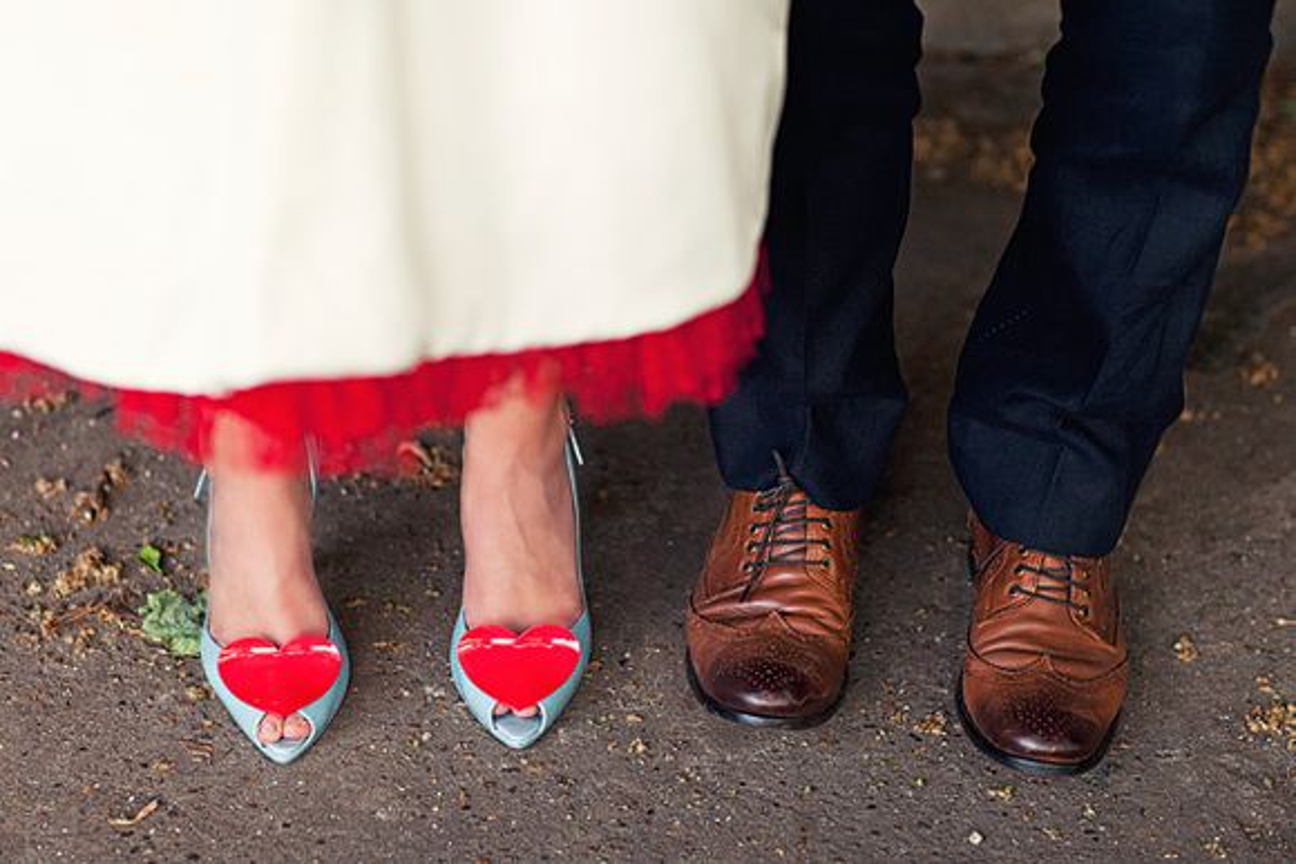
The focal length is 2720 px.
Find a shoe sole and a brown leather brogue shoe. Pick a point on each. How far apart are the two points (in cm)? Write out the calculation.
Shoe sole: pixel (760, 717), depth ~ 169.5 cm
Brown leather brogue shoe: pixel (1042, 657), depth ~ 169.9 cm
Gap in the image plane ~ 18.0 cm
Depth gap = 169.9 - 169.5 = 0.4 cm
Distance = sqrt(gap in the image plane**2 + depth gap**2) = sqrt(18.0**2 + 0.4**2) = 18.0 cm
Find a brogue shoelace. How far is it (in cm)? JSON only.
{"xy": [783, 532], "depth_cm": 174.6}
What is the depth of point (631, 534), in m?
1.88
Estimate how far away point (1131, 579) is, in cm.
185.9
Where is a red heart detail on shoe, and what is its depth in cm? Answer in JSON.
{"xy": [519, 661], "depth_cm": 167.9}
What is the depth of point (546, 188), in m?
1.32
